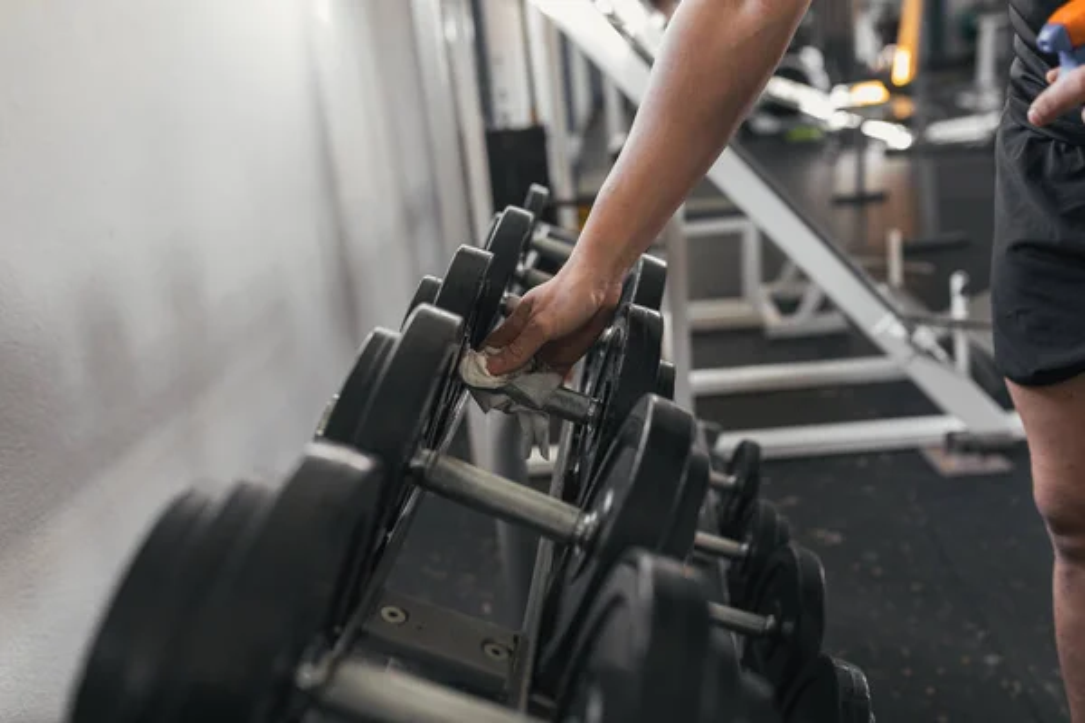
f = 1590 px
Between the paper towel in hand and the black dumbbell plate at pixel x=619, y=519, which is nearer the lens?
The black dumbbell plate
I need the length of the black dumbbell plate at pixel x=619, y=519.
21.4 centimetres
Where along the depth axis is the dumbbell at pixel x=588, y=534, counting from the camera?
117.2 centimetres
